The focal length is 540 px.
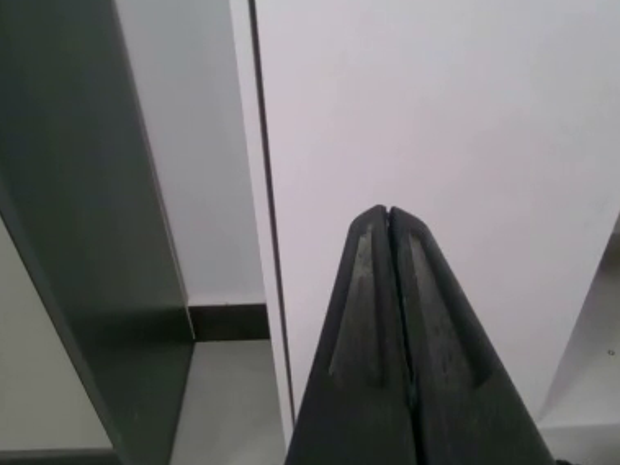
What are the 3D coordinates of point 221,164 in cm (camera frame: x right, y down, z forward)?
(-10.3, -7.9, 64.2)

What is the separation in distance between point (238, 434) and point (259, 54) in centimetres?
53.8

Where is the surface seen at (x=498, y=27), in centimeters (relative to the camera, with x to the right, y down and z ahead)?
(9.8, -10.8, 28.2)

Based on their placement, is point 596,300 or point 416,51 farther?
point 596,300

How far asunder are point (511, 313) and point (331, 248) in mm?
158

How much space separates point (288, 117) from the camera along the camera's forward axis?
0.310m

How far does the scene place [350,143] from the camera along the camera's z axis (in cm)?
32.1

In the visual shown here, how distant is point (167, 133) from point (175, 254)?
17.1 cm

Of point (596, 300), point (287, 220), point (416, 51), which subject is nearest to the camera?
point (416, 51)

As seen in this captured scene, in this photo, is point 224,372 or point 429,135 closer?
point 429,135

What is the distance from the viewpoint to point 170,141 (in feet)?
2.053

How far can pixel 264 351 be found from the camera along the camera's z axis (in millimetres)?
793

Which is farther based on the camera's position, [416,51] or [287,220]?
[287,220]

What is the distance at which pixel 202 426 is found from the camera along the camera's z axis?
0.701 metres

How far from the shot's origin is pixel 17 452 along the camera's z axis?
0.525 m

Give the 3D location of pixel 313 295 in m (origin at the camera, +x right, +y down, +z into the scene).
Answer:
(0.002, 0.046, 0.395)

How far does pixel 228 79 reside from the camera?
0.580m

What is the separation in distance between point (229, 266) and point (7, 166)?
0.402m

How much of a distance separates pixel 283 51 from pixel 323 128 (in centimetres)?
4.9

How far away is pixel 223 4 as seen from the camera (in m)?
0.534

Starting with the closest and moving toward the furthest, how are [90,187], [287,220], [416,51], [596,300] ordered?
[416,51]
[287,220]
[90,187]
[596,300]

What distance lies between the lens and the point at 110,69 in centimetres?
52.2

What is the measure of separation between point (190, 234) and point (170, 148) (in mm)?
124
